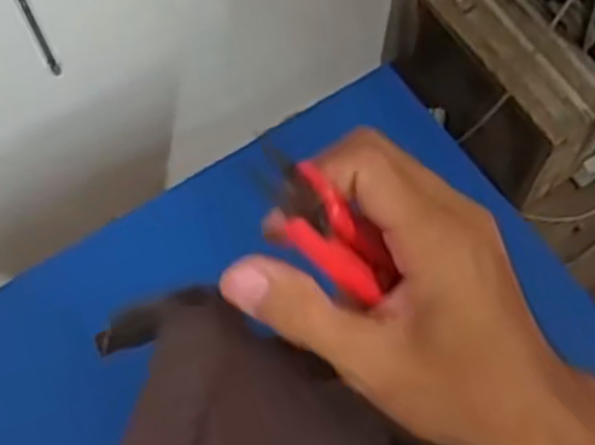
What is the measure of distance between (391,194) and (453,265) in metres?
0.03

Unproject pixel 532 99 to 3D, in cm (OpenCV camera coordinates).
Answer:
(38.9, -20.4, 141.4)

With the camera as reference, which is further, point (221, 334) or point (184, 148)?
point (184, 148)

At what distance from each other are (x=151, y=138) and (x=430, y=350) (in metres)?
1.29

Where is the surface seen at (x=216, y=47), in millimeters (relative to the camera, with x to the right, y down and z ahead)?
(-137, -297, 1445)

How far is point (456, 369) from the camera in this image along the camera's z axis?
294mm

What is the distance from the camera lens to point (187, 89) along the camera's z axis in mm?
1484

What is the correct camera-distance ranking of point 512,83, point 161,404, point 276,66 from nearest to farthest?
1. point 161,404
2. point 512,83
3. point 276,66

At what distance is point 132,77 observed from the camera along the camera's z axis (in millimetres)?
1383

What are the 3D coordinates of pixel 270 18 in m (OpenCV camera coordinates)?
(-0.045, -0.348, 1.453)

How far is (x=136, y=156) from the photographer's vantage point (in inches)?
60.59

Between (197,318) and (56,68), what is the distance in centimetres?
99.6

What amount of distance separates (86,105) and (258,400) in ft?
3.75

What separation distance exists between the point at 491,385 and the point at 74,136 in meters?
1.20

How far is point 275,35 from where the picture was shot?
1498 millimetres

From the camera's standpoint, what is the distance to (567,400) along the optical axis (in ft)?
1.05

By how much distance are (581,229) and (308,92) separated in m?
0.58

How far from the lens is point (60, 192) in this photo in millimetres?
1484

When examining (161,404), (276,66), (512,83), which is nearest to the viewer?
(161,404)

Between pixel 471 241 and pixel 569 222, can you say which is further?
pixel 569 222

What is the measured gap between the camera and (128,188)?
157.1cm

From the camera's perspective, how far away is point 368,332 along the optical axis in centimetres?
28.8
